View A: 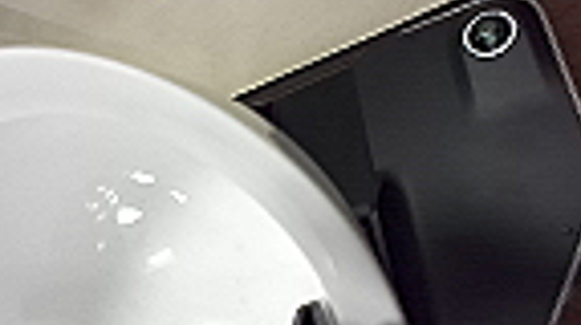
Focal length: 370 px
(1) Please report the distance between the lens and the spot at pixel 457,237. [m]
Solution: 0.415
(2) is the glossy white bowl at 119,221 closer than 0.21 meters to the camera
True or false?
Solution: true
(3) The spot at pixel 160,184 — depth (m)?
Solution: 0.154
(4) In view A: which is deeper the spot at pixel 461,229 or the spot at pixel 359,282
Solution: spot at pixel 461,229
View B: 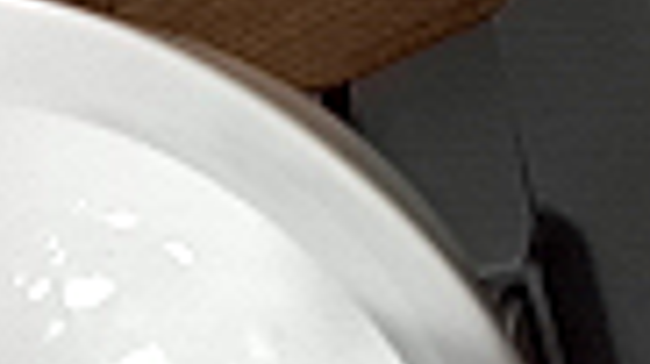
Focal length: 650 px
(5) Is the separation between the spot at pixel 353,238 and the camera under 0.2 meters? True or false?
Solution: true
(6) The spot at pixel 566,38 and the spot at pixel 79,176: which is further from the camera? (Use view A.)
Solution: spot at pixel 566,38
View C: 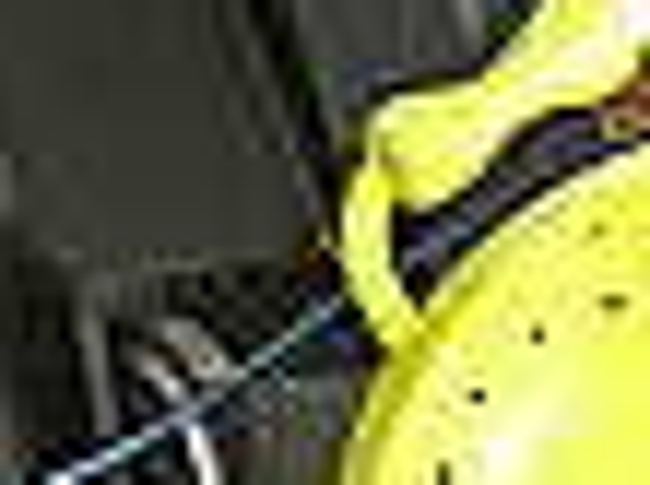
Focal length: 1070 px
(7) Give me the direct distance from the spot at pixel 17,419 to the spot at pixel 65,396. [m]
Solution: 0.026
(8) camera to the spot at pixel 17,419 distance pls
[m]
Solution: 0.435
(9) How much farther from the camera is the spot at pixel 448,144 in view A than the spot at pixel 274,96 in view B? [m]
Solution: 0.327
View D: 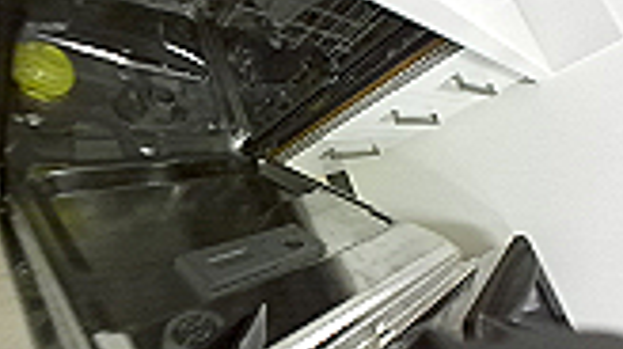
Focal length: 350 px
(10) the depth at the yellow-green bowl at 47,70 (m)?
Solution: 0.756
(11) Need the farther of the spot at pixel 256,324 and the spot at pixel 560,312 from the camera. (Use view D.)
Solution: spot at pixel 560,312
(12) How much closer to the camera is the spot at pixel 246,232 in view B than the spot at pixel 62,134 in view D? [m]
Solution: 0.604
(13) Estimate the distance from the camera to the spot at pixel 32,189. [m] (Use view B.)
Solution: 0.148
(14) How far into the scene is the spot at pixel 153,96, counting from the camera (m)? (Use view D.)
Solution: 0.928
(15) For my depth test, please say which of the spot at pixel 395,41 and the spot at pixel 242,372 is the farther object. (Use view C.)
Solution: spot at pixel 395,41
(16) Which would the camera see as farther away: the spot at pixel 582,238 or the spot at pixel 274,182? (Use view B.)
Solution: spot at pixel 582,238
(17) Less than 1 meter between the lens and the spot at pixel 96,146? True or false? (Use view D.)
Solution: true
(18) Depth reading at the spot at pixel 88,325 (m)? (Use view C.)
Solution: 0.420
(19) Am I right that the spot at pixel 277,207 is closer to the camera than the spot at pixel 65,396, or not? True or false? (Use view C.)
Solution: false
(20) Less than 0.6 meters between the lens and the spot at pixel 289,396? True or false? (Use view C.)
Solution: true
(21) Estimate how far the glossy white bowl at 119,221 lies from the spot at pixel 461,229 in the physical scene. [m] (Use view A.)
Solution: 0.371
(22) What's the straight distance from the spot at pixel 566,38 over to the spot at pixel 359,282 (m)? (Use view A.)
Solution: 0.443
